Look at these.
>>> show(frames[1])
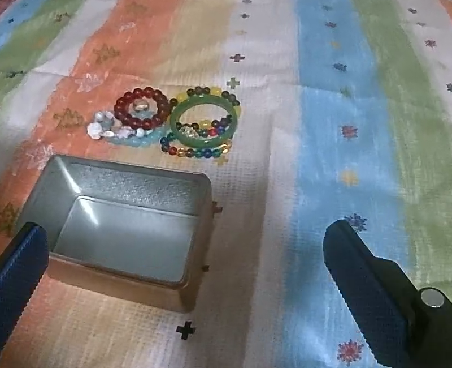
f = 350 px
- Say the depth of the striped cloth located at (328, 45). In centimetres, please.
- 46.0 cm
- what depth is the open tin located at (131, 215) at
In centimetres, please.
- 30.8 cm
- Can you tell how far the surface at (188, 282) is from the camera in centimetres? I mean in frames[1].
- 22.2 cm
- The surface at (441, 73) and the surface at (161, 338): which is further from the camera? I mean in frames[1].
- the surface at (441, 73)
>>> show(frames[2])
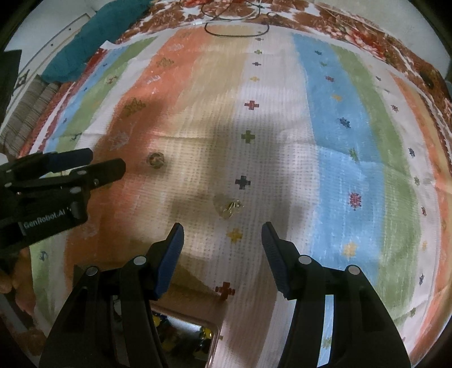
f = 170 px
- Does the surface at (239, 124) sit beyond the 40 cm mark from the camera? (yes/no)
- no
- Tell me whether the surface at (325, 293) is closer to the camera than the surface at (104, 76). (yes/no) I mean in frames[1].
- yes
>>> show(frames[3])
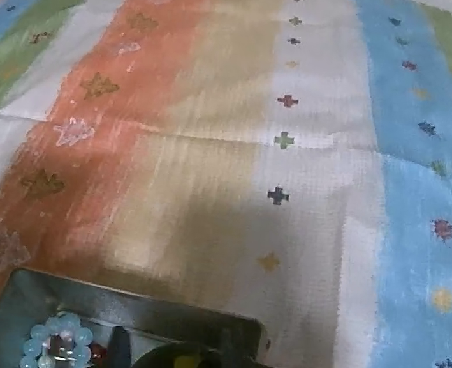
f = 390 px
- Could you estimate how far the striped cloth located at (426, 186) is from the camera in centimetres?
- 29.9 cm
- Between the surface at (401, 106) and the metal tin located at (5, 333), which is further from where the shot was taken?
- the surface at (401, 106)
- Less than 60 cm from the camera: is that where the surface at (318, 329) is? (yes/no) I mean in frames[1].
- yes
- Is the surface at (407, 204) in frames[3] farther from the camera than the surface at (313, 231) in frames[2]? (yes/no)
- yes
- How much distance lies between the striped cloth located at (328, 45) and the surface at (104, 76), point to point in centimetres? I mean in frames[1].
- 32.0 cm
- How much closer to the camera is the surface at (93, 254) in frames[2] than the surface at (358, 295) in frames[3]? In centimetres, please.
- 8.2 cm
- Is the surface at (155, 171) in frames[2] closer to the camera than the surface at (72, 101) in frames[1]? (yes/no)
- yes
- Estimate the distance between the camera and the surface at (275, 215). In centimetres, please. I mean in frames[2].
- 16.7 cm
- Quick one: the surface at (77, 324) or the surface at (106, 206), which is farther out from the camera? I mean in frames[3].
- the surface at (106, 206)
